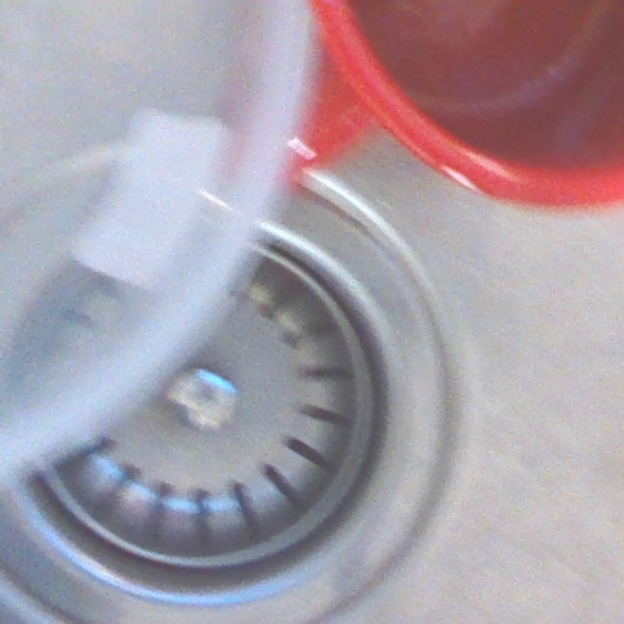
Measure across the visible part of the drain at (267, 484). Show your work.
Actual size ≈ 7.1 cm
Edges: (168, 382), (371, 591)
Size in pixels = √((371 - 168)² + (591 - 382)²) = 291 px
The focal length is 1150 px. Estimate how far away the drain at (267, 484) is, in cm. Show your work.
Distance from the camera = focal length · actual size / size in pixels = 1150 · 7.1 / 291 = 28.1 cm
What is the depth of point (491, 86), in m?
0.253
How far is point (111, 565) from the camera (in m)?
0.270
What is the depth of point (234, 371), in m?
0.269
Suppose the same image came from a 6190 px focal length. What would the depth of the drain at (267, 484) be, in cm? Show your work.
Distance from the camera = focal length · actual size / size in pixels = 6190 · 7.1 / 291 = 151.0 cm
